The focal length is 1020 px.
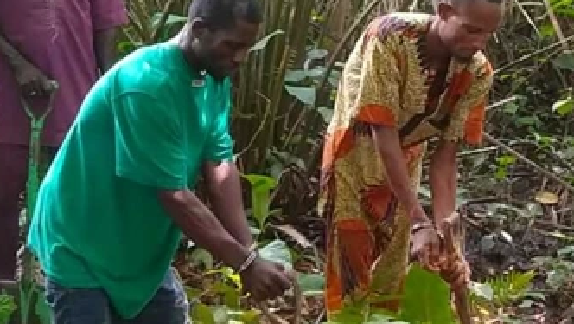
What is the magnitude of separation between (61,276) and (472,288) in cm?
161

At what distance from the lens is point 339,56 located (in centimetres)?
435

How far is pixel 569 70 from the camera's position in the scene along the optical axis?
5.39 metres

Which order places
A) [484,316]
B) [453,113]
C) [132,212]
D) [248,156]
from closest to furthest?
[132,212] < [453,113] < [484,316] < [248,156]

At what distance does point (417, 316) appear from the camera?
284 centimetres

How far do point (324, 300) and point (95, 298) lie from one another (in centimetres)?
128

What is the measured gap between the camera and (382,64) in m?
2.87

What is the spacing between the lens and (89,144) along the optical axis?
7.80 ft

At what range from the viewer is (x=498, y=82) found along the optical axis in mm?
5521

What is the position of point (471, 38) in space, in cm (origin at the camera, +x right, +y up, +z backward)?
(49, 33, -269)

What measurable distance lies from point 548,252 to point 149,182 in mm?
2585

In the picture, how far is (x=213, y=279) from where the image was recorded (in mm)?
3849

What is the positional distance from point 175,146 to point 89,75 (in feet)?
3.78

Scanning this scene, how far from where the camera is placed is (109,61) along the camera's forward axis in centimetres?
336

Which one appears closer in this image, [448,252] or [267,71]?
[448,252]

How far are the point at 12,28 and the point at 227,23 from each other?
1.22 metres

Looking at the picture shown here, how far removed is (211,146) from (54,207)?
15.5 inches

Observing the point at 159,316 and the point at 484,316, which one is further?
the point at 484,316

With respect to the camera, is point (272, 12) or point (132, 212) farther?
point (272, 12)

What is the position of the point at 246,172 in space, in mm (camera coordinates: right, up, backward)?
(-166, -42, -4283)

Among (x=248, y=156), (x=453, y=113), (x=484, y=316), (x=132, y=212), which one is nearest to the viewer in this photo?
(x=132, y=212)

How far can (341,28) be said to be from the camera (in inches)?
180

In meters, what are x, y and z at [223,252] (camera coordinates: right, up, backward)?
(-0.14, -0.20, -2.29)
